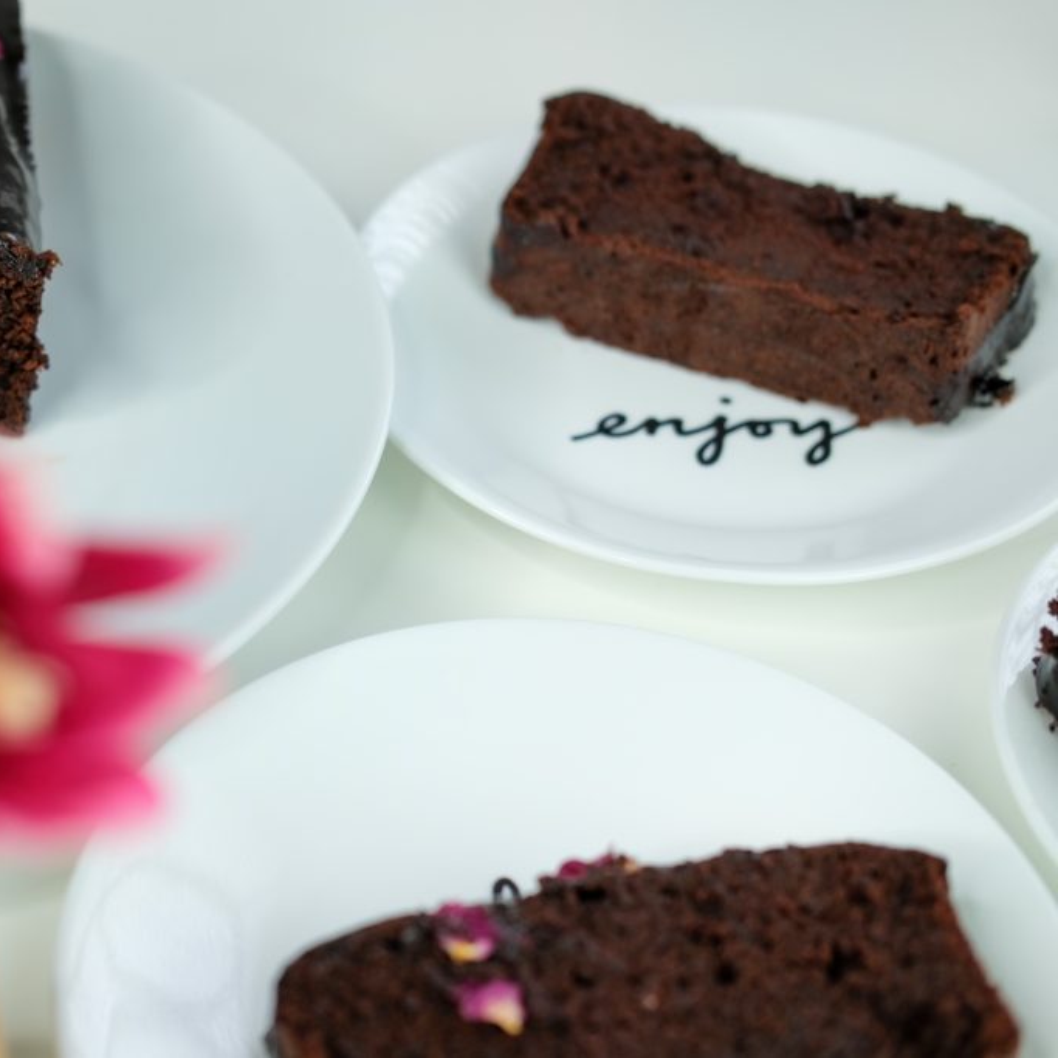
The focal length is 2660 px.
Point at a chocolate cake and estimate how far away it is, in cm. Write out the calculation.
Position in the image: (756, 268)
Edges: (505, 202), (1018, 340)
Apparent span = √((1018 - 505)² + (340 - 202)²) = 531 px
True span ≈ 11.1 cm
Depth = focal length · true span / apparent span = 2660 · 11.1 / 531 = 55.6 cm
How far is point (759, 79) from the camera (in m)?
0.64
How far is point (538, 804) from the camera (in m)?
0.44
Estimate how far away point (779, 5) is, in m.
0.66
